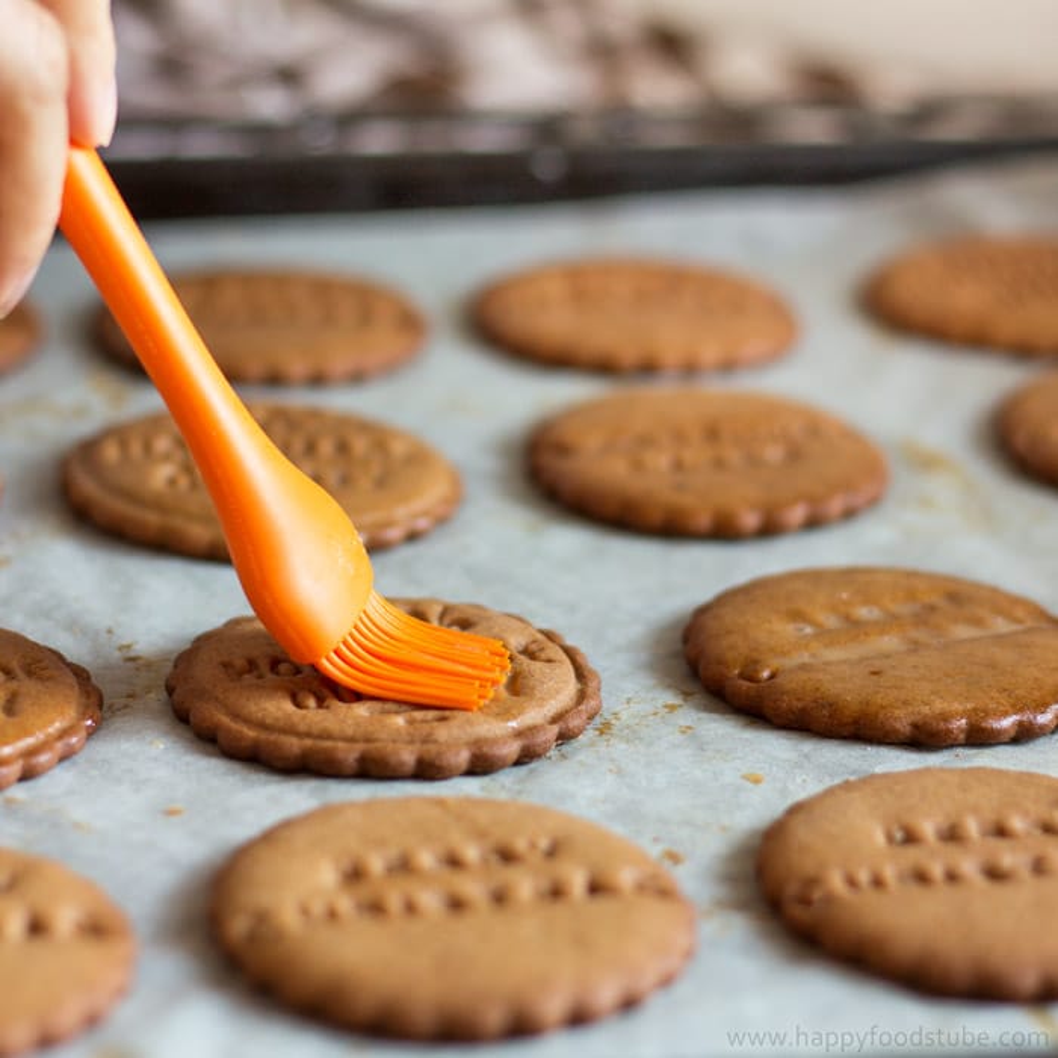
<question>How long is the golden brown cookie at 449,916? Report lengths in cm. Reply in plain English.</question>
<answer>Approximately 7.0 cm.</answer>
